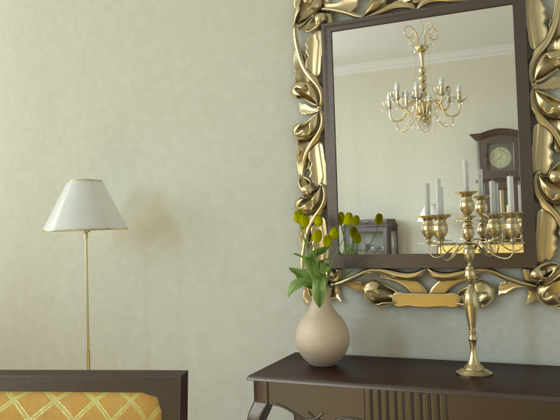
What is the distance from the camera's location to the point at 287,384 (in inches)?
94.0

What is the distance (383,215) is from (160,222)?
1.11 meters

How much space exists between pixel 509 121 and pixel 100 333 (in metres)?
2.18

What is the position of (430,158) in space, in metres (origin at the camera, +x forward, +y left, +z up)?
(2.67, -0.60, 0.21)

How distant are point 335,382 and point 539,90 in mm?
1331

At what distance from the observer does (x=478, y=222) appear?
260cm

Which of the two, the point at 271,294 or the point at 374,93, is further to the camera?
the point at 271,294

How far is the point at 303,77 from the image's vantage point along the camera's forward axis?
9.59 ft

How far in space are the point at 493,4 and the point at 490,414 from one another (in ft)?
4.97

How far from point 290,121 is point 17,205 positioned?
1634 millimetres

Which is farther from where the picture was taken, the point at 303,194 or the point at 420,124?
the point at 303,194

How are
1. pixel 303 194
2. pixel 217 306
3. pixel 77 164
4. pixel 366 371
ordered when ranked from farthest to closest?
1. pixel 77 164
2. pixel 217 306
3. pixel 303 194
4. pixel 366 371

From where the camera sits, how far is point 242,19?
3061 mm

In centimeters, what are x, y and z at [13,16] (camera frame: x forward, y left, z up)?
(360, 146, 106)

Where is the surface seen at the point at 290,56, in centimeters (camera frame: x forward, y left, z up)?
(297, -5, 68)

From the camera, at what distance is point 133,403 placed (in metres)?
1.01

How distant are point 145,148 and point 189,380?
1.14 metres

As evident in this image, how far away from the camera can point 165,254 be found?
3.21 metres

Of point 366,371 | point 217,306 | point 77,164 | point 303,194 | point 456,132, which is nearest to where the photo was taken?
point 366,371

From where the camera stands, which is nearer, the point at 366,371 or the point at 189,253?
the point at 366,371

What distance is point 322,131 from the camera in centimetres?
286

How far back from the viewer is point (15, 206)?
141 inches

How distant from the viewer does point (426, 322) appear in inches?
107
